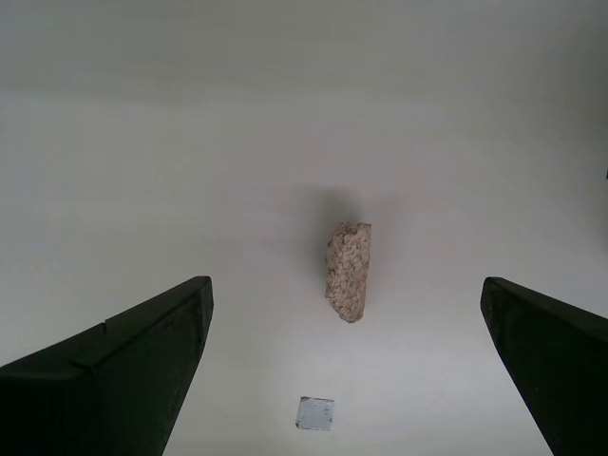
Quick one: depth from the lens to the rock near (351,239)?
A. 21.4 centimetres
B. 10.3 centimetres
A
